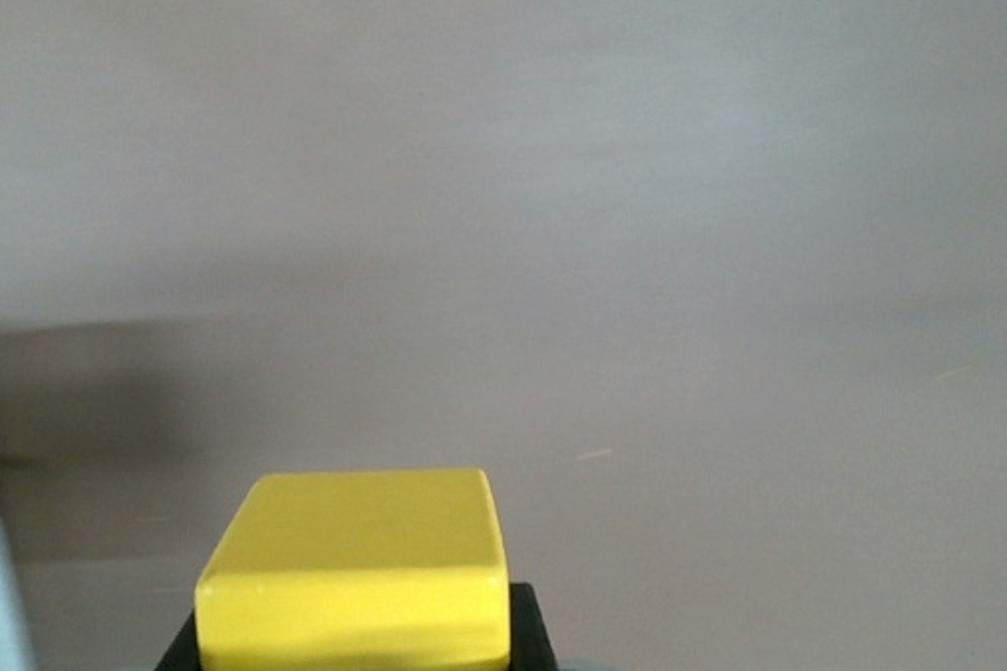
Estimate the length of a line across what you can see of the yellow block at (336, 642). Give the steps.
Actual size ≈ 5.1 cm
Endpoints: (199, 642), (507, 642)
Size in pixels = 507 - 199 = 308 px
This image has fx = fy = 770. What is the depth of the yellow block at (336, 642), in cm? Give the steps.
Depth = focal length × actual size / size in pixels = 770 × 5.1 / 308 = 12.7 cm
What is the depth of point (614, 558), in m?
0.547
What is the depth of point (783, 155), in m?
0.495
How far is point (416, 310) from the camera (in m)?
0.517
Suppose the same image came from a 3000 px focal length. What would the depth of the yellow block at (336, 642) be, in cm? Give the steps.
Depth = focal length × actual size / size in pixels = 3000 × 5.1 / 308 = 49.7 cm
